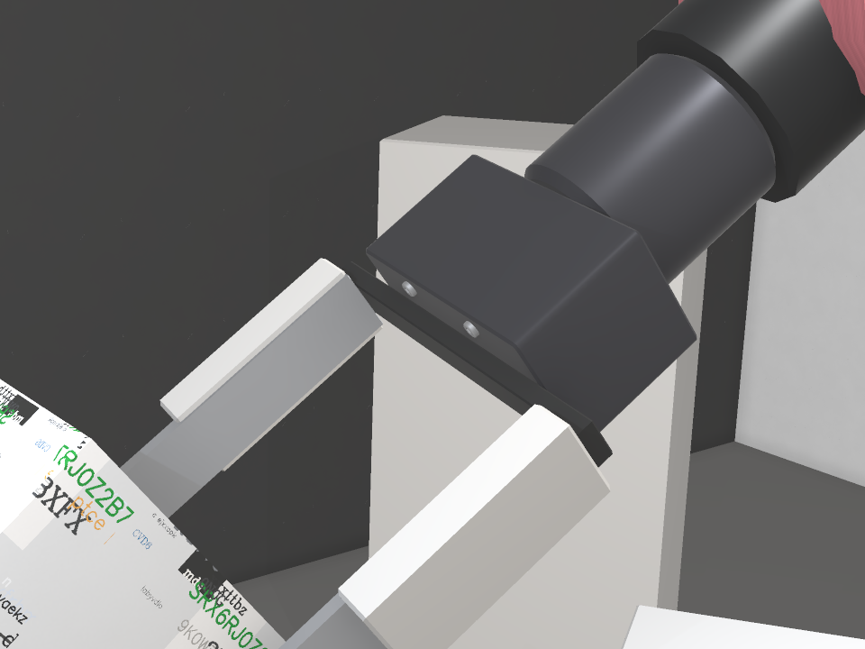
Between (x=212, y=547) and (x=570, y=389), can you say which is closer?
(x=570, y=389)

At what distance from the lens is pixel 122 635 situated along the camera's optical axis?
34.5 cm

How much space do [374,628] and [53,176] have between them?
2.67 metres

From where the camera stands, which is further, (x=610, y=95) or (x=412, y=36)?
(x=412, y=36)

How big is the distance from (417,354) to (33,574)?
213.0cm

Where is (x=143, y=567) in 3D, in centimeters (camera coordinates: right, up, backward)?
(-6.6, -5.5, -34.4)

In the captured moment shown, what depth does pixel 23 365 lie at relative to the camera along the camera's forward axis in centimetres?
295.1

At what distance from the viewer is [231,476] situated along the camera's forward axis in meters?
3.33

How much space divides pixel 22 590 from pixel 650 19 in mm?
3696

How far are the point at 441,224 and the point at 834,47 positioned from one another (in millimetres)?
120

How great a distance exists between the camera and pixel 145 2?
2947 mm

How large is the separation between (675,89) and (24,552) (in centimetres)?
21.6

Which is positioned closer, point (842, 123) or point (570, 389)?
point (570, 389)

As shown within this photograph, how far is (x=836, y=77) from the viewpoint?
1.377 feet

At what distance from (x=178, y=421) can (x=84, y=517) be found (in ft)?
0.39

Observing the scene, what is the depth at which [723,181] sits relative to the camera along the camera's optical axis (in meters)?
0.42

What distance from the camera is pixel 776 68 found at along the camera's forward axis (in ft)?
1.36

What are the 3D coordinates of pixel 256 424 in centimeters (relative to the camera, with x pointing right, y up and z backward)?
(-5.4, -3.1, -46.2)

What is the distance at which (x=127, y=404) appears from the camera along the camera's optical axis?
3121mm

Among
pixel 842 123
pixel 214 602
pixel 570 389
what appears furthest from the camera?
pixel 842 123

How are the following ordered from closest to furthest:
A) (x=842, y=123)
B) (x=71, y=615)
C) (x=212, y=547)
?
(x=71, y=615)
(x=842, y=123)
(x=212, y=547)

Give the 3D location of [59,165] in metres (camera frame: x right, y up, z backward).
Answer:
(-0.720, 0.307, -2.906)

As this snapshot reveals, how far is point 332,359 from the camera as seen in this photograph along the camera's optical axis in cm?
46.8
